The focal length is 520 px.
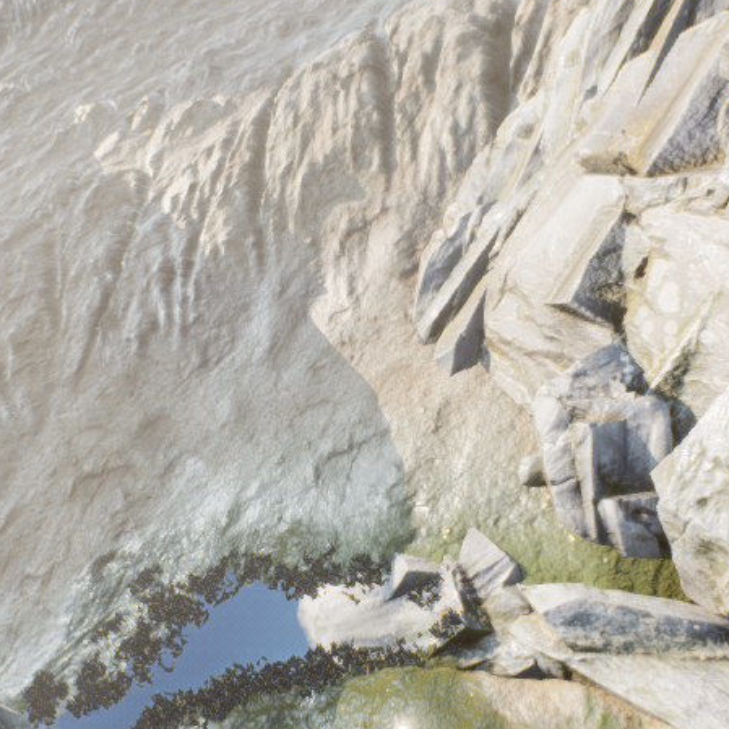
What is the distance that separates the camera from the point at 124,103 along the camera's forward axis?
55.1m

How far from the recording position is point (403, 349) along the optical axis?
22202 mm

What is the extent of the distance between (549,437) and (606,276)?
16.0 ft

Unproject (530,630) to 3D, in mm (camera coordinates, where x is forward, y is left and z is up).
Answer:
(12130, -3647, -5988)

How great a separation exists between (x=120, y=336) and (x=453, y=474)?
2223 centimetres

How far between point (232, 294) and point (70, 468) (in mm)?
12622

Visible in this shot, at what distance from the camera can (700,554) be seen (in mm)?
11041

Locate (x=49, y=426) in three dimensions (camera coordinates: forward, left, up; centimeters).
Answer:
(2715, 1764, -344)

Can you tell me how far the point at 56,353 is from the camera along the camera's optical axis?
31032mm

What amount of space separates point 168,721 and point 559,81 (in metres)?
25.7

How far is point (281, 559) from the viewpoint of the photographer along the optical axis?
1738cm

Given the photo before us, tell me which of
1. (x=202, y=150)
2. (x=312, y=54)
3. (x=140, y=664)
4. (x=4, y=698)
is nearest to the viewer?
(x=140, y=664)

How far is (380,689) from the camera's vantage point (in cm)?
1203

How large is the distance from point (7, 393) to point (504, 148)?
3049 cm

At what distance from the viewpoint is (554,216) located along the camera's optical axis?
1799 centimetres

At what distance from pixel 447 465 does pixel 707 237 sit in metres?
9.23

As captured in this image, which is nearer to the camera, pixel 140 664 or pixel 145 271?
pixel 140 664

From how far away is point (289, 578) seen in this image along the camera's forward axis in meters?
16.5

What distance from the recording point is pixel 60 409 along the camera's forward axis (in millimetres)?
27882

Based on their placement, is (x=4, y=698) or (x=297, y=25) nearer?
(x=4, y=698)

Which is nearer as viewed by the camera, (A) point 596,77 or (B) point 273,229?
(A) point 596,77

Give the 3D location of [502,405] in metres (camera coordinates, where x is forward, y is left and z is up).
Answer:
(18.05, -4.51, -1.36)

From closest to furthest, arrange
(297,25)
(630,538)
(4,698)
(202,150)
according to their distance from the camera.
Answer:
(630,538) → (4,698) → (202,150) → (297,25)
